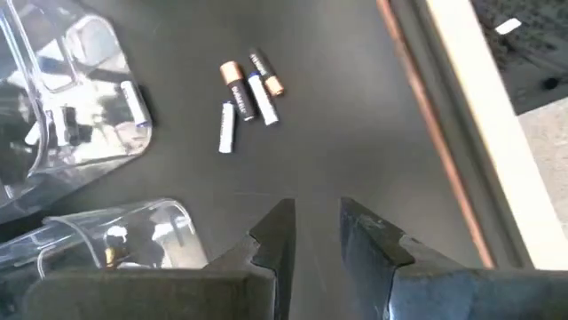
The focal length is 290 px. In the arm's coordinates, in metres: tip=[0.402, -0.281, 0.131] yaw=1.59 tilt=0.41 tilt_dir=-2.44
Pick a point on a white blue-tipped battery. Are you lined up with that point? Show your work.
White blue-tipped battery: pixel (264, 103)
Spot straight below the gripper: (341, 178)
Gap right in the picture ≈ -0.062 m
Gap up in the picture ≈ 0.059 m
Picture right, in the arm's axes = (cos(yaw), sin(yaw)) = (cos(1.59), sin(1.59)) = (-0.019, 1.000)
Picture up, in the arm's axes = (-sin(yaw), cos(yaw)) = (-1.000, -0.019)
Move = gap right × picture right + gap up × picture up = -0.062 × (-0.019, 1.000) + 0.059 × (-1.000, -0.019) = (-0.058, -0.063) m
Goal = tip + move = (0.402, -0.281) + (-0.058, -0.063) = (0.344, -0.344) m
Length of the move = √((-0.058)² + (-0.063)²) = 0.086 m
Lined up (within 0.02 m)? 0.086 ≥ 0.02, so no
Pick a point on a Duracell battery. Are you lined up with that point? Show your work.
Duracell battery: pixel (232, 74)
Spot straight below the gripper: (341, 178)
Gap right in the picture ≈ -0.089 m
Gap up in the picture ≈ 0.084 m
Picture right, in the arm's axes = (cos(yaw), sin(yaw)) = (cos(1.59), sin(1.59)) = (-0.019, 1.000)
Picture up, in the arm's axes = (-sin(yaw), cos(yaw)) = (-1.000, -0.019)
Move = gap right × picture right + gap up × picture up = -0.089 × (-0.019, 1.000) + 0.084 × (-1.000, -0.019) = (-0.082, -0.091) m
Goal = tip + move = (0.402, -0.281) + (-0.082, -0.091) = (0.320, -0.372) m
Length of the move = √((-0.082)² + (-0.091)²) = 0.122 m
Lined up (within 0.02 m)? 0.122 ≥ 0.02, so no
